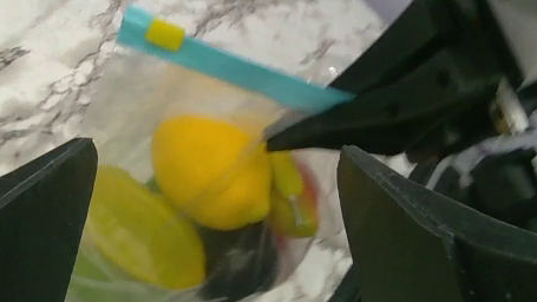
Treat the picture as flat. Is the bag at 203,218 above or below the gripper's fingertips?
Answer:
Below
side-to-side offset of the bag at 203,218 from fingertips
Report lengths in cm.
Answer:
Left: 1 cm
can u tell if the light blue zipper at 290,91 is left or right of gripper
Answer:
Right
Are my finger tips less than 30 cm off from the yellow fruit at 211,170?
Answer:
Yes
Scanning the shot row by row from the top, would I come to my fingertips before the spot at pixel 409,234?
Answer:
Yes
